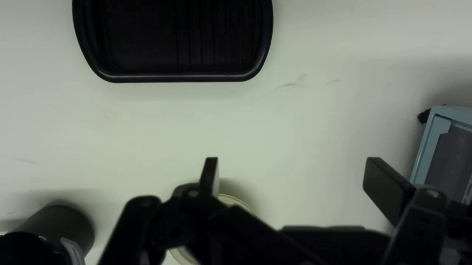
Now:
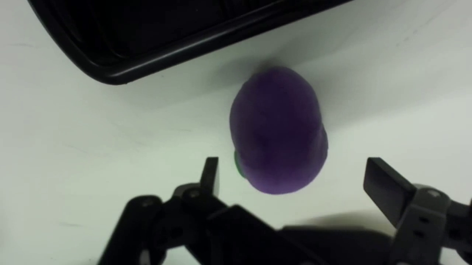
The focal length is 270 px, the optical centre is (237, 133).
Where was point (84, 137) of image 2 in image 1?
[67, 104]
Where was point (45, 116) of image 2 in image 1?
[42, 84]
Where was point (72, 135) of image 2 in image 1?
[59, 101]
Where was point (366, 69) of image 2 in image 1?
[237, 110]
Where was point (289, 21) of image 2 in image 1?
[207, 80]
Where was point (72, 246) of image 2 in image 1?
[20, 179]
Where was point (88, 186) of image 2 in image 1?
[56, 137]
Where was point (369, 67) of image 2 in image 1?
[238, 109]
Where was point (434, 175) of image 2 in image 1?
[258, 166]
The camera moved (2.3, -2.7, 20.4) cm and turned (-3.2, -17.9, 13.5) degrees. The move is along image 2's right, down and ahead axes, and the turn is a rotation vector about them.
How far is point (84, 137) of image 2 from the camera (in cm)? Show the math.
Same point in image 1: (67, 104)
Lens distortion: small
Without the rotation = (67, 104) rotated by (3.2, 17.9, -13.5) degrees = (164, 120)
Shift in x = 164 - 84 = 80 px
Pixels from centre = 164 - 237 = -73 px
Depth = (focal length * move right - pixels from centre * move ahead) / shift = (270 * 2.3 - (-73) * 20.4) / 80 = (621 - (-1489.2)) / 80 = 2110.2 / 80 = 26.4 cm
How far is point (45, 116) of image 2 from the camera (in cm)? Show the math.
Same point in image 1: (42, 84)
Lens distortion: small
Without the rotation = (42, 84) rotated by (3.2, 17.9, -13.5) degrees = (142, 108)
Shift in x = 142 - 45 = 97 px
Pixels from centre = 142 - 237 = -95 px
Depth = (focal length * move right - pixels from centre * move ahead) / shift = (270 * 2.3 - (-95) * 20.4) / 97 = (621 - (-1938)) / 97 = 2559 / 97 = 26.4 cm
